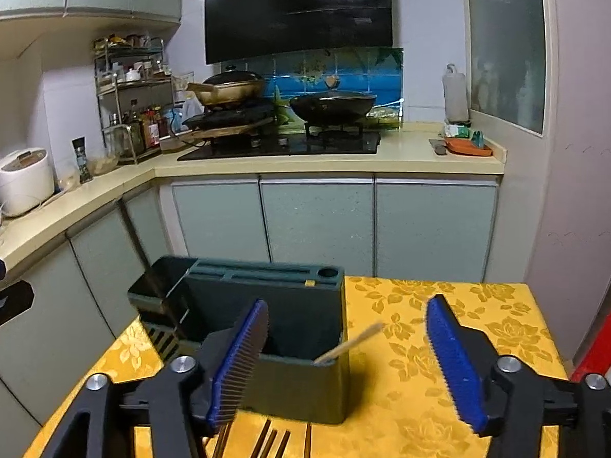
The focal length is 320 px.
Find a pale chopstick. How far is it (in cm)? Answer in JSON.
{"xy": [376, 327], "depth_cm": 21.1}
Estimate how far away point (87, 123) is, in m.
0.967
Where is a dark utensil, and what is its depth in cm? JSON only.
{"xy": [330, 108], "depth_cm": 100.5}
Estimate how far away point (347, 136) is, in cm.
117.5
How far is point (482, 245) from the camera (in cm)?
97.0
